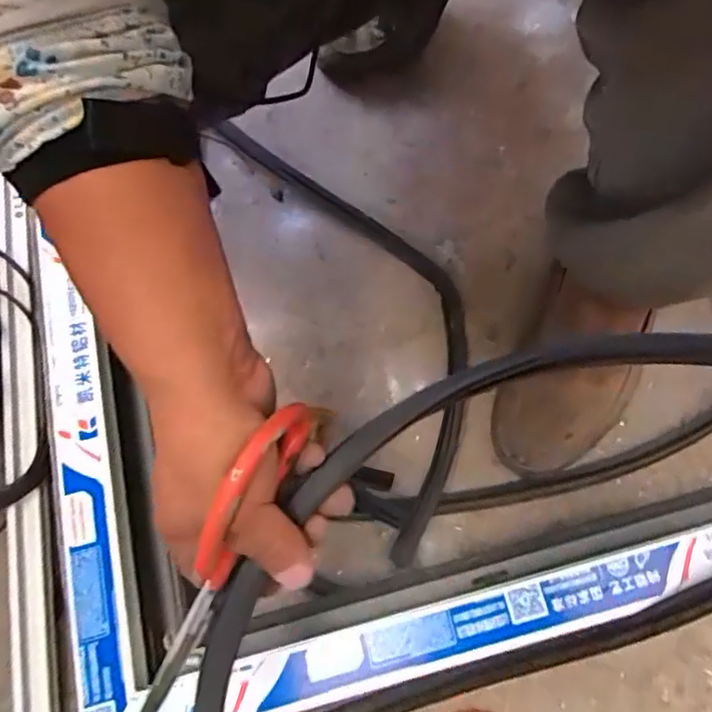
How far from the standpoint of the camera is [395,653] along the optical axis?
43.1 centimetres

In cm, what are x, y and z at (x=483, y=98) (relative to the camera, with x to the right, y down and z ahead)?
(13.9, -28.0, 65.6)

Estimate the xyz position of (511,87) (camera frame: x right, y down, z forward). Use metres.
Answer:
(0.170, -0.292, 0.652)

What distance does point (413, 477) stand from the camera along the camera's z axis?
545mm

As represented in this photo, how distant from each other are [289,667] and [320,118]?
1.693ft

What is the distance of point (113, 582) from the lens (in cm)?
46.2

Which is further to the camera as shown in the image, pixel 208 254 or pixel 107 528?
pixel 107 528

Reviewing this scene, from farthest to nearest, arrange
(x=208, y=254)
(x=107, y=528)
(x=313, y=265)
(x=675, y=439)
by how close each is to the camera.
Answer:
(x=313, y=265)
(x=675, y=439)
(x=107, y=528)
(x=208, y=254)

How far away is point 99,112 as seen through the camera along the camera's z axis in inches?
10.19

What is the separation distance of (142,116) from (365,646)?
0.355 metres

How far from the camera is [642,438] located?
54.2 cm

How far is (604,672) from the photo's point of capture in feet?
1.654

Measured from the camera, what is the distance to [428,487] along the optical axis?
1.774 feet

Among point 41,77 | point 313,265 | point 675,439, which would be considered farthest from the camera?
point 313,265

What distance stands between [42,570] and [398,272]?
1.310 ft

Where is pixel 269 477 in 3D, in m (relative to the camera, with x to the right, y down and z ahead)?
(-0.041, 0.058, 0.312)

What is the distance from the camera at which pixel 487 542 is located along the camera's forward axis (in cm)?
54.0

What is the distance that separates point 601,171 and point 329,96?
0.401 metres

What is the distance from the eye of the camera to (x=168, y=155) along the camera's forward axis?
28.6cm

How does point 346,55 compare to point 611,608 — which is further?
point 346,55

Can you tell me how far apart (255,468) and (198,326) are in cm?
7.1

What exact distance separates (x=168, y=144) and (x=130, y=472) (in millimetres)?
313

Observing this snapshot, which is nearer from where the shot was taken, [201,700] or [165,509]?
[165,509]
